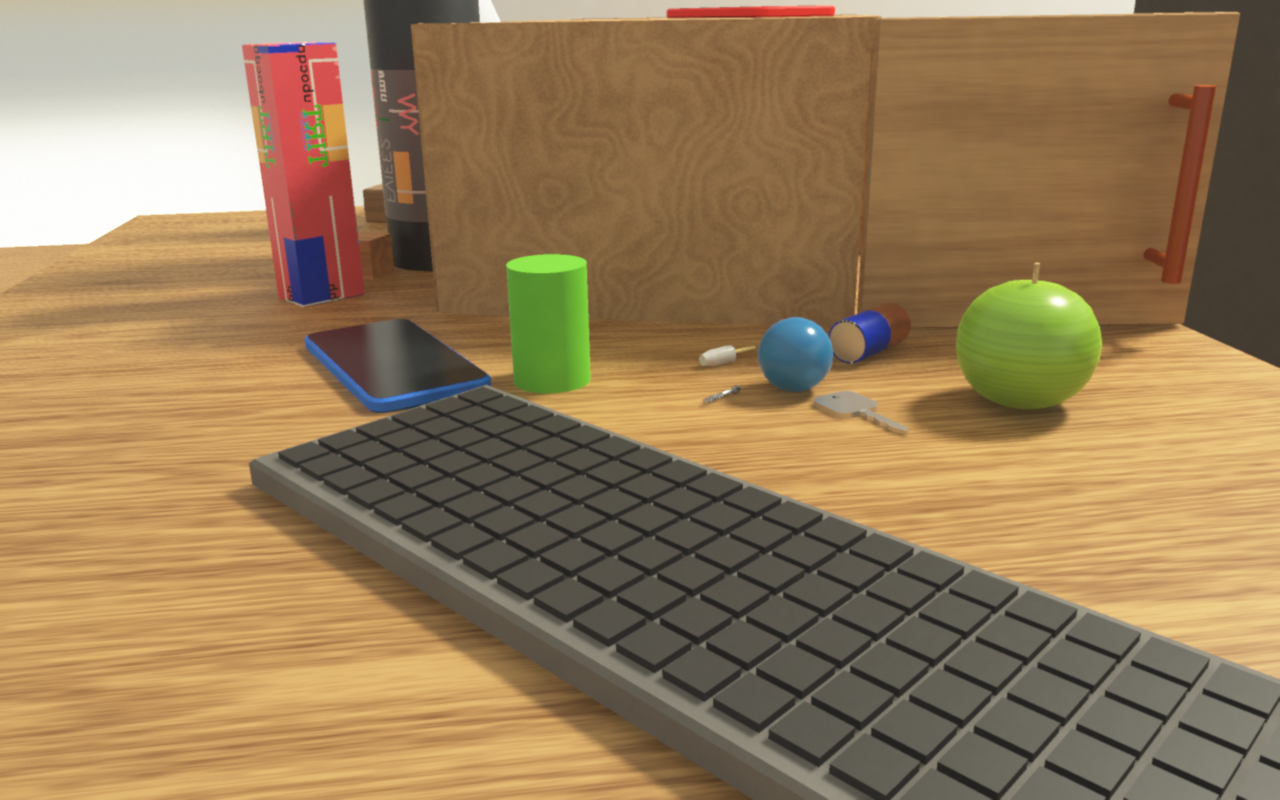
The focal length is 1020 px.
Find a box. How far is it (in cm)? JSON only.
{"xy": [305, 170], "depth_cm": 69.8}
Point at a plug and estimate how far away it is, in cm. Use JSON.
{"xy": [723, 355], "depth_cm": 58.7}
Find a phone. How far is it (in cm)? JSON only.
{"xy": [394, 364], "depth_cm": 57.6}
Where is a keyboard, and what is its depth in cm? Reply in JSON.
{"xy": [775, 620], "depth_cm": 31.2}
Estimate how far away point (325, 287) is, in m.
0.730
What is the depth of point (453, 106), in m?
0.650
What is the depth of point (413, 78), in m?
0.767
